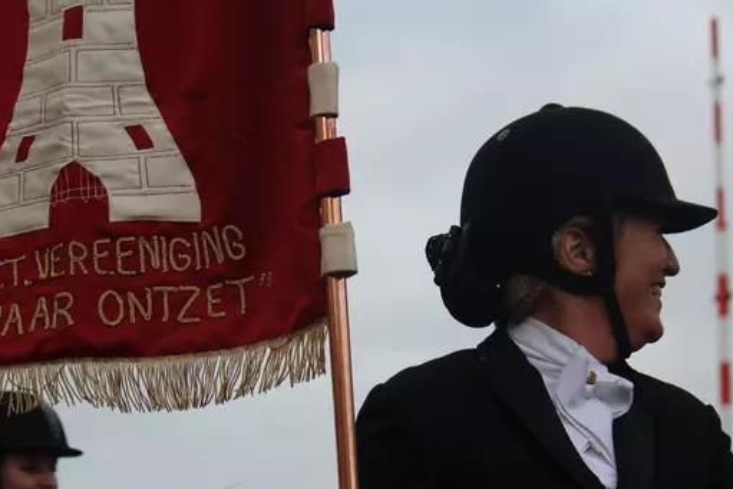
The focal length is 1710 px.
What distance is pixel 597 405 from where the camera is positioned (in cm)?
397

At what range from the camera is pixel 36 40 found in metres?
4.65

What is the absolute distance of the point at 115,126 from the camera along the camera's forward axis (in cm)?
447

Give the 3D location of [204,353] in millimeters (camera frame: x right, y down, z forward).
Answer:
(-410, 276, 4325)

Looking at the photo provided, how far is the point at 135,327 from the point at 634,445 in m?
1.32

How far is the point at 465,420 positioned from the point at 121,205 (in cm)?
111

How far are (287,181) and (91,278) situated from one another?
23.0 inches

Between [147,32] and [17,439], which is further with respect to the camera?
[17,439]

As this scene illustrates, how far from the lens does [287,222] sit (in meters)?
4.30

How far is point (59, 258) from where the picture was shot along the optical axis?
14.6 ft

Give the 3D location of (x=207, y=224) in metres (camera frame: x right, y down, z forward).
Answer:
(-0.41, -0.05, 4.39)

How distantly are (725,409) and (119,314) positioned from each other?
7286 millimetres

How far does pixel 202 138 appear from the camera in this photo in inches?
175

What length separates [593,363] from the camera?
13.0ft

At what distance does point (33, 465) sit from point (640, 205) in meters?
4.26

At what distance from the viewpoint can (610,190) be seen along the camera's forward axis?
402 cm

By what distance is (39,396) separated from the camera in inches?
175

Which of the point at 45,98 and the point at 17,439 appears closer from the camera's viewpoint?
the point at 45,98

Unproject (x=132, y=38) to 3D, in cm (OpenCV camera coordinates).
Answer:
(-63, -55, 458)

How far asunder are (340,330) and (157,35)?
42.9 inches
